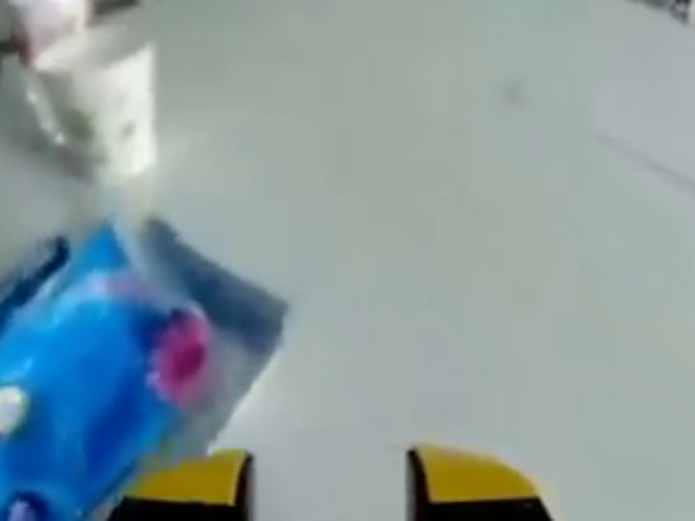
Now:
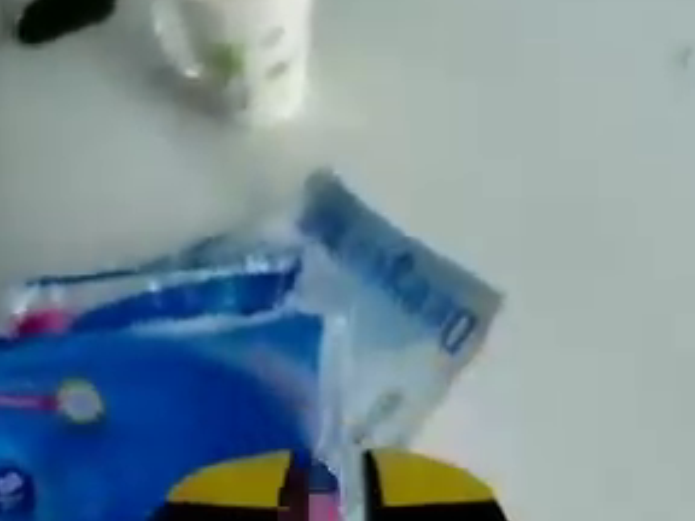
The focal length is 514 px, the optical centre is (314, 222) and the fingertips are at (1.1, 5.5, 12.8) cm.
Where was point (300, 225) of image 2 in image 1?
[132, 262]
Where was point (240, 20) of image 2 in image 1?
[91, 91]
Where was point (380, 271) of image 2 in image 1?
[192, 294]
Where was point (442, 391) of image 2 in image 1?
[246, 385]
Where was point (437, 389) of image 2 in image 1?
[241, 384]
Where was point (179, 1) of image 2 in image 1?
[42, 76]
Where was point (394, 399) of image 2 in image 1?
[207, 394]
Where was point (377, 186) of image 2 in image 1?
[203, 224]
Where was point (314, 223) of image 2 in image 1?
[142, 259]
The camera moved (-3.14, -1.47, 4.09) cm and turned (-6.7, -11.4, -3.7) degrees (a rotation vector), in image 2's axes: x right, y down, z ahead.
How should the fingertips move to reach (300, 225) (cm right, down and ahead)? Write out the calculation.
Match in image 1: (132, 262)
Lens distortion: too large to triangulate
Depth ≈ 20.9 cm
Right of the camera = (x - centre x) × depth / focal length = (300 - 314) × 20.9 / 514 = -0.6 cm
Down from the camera = (y - centre y) × depth / focal length = (225 - 222) × 20.9 / 514 = 0.1 cm
From the fingertips = (right, down, depth) - fingertips = (-0.6, 0.1, 20.9) - (1.1, 5.5, 12.8) = (-1.7, -5.4, 8.1) cm
Would the fingertips close on that exact spot? no
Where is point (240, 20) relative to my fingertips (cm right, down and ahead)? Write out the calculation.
Match in image 1: (91, 91)
Lens distortion: too large to triangulate
Depth ≈ 22.3 cm
Right of the camera ≈ -3.5 cm
Down from the camera ≈ -9.4 cm
From the fingertips = (right, down, depth) - fingertips = (-3.5, -9.4, 22.3) - (1.1, 5.5, 12.8) = (-4.6, -14.9, 9.5) cm
Would the fingertips close on that exact spot? no
